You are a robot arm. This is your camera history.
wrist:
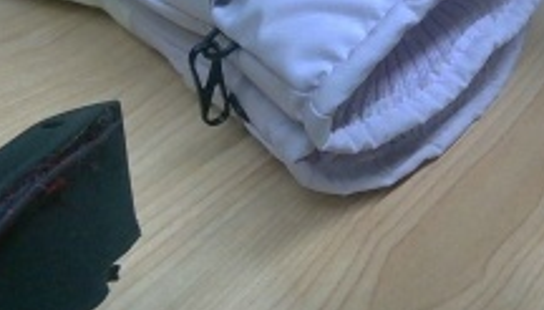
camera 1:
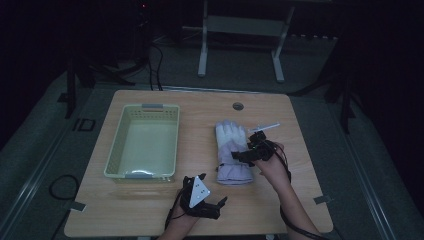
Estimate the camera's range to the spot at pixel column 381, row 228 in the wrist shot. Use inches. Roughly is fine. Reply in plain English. Maybe 6 inches.
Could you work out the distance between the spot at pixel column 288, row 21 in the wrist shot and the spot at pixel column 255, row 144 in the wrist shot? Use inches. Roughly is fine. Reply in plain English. Roughly 2 inches.
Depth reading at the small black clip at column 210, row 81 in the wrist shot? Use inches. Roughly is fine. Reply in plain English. 6 inches.
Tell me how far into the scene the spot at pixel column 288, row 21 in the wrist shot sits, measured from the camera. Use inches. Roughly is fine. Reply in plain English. About 5 inches from the camera.
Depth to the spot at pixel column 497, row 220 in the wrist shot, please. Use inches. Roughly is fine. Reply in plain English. 6 inches from the camera.
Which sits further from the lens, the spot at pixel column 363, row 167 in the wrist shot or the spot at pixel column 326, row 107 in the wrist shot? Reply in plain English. The spot at pixel column 363, row 167 in the wrist shot, by depth.
